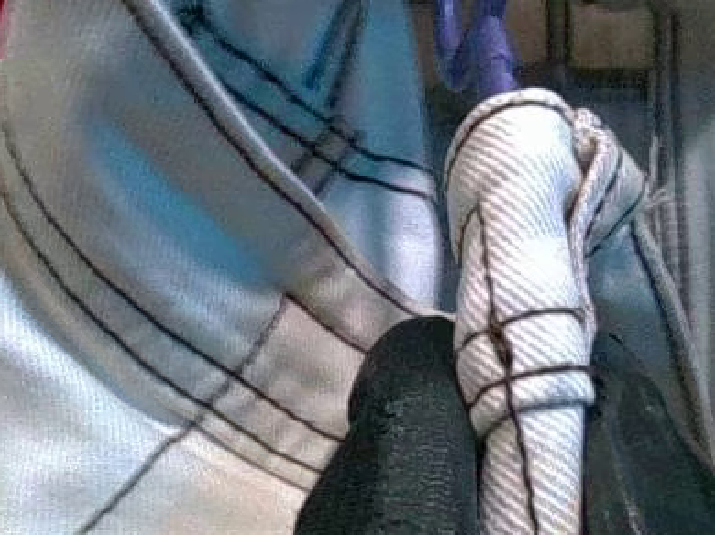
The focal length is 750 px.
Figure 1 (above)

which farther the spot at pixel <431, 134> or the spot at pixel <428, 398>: The spot at pixel <431, 134>
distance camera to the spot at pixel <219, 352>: 101 millimeters
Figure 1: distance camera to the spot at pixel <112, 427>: 97 millimeters
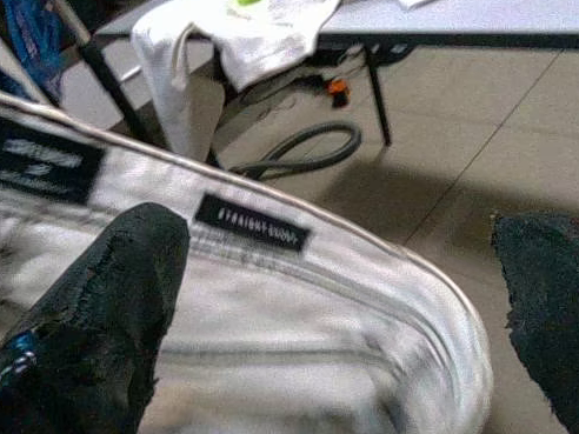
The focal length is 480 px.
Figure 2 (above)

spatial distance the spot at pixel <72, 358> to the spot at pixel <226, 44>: 576 millimeters
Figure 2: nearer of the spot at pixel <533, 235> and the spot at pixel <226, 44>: The spot at pixel <533, 235>
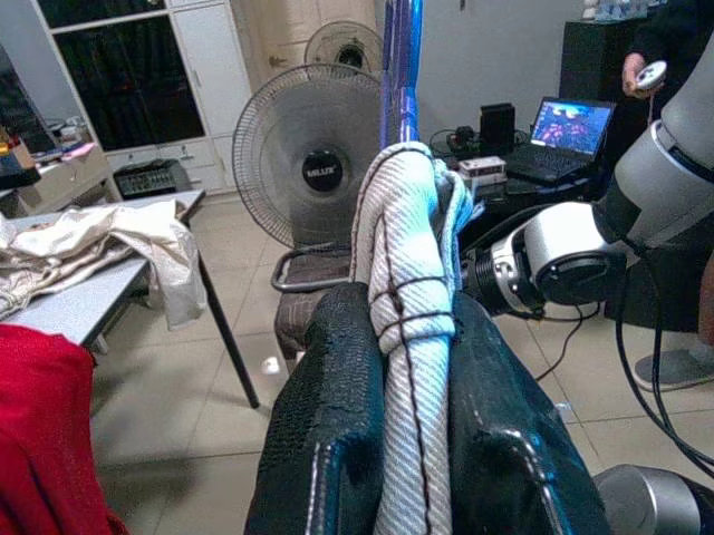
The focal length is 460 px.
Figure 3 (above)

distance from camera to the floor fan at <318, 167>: 1049 millimeters
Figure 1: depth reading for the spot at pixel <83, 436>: 102 millimeters
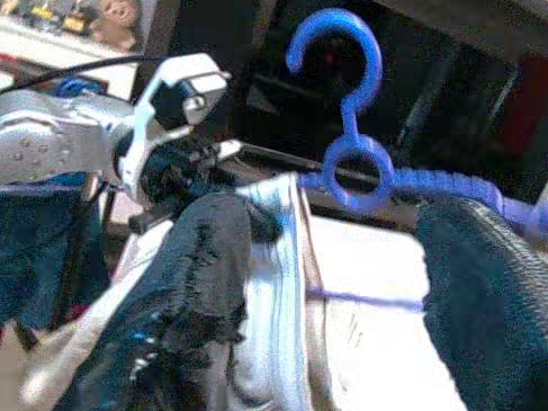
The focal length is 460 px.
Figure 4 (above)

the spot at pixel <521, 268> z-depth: 67 millimeters
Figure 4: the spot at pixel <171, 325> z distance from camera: 64 millimeters
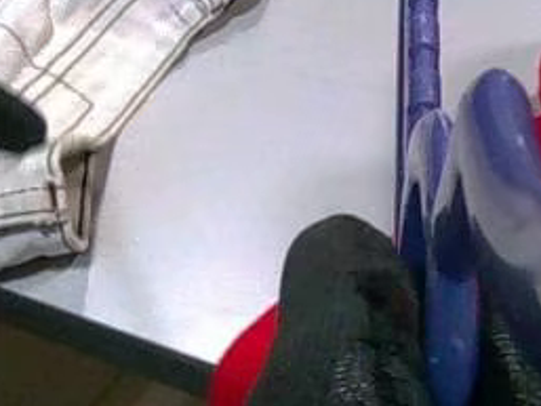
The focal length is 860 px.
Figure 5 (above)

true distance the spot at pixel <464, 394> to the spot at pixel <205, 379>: 168 millimeters
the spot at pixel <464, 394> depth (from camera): 69 millimeters
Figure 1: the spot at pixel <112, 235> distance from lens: 103 millimeters
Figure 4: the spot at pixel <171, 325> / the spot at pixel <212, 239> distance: 18 millimeters
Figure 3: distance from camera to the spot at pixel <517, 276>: 364 millimeters
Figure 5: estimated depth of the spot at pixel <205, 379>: 231 millimeters
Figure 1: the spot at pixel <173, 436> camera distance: 97 millimeters
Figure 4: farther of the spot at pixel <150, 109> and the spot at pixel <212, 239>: The spot at pixel <150, 109>
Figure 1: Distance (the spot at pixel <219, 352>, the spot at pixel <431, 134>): 46 millimeters
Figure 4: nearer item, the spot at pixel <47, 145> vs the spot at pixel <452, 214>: The spot at pixel <452, 214>
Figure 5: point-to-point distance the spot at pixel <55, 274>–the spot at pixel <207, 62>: 135 millimeters
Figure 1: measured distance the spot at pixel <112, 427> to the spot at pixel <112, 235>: 25 millimeters
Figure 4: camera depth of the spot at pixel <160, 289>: 67 millimeters
